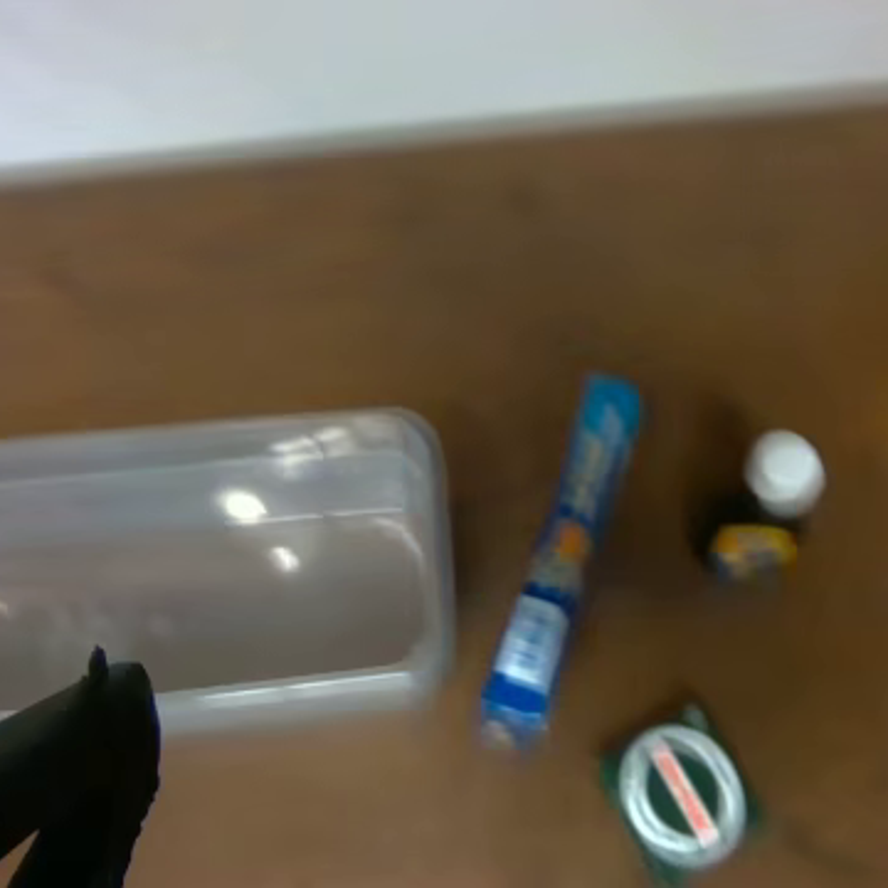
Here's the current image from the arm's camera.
If the container at (218, 546) were picked up and set down at the blue carton at (519, 689), which way would it have moved across the image: left or right? Answer: right
In this photo, is the gripper on the right or the left side of the white cap at (783, 460)? Answer: left
Compared to the blue carton at (519, 689), is the container at (218, 546) down or up on screen? Answer: up
Would the fingertips end up beyond the blue carton at (519, 689) if the gripper moved forward exactly 8.2 centimetres? Write 1 for yes and 0 for no. Answer: 0
Judging by the image, which way, down or up, should the blue carton at (519, 689) go to reach the white cap at (783, 460)? Answer: up
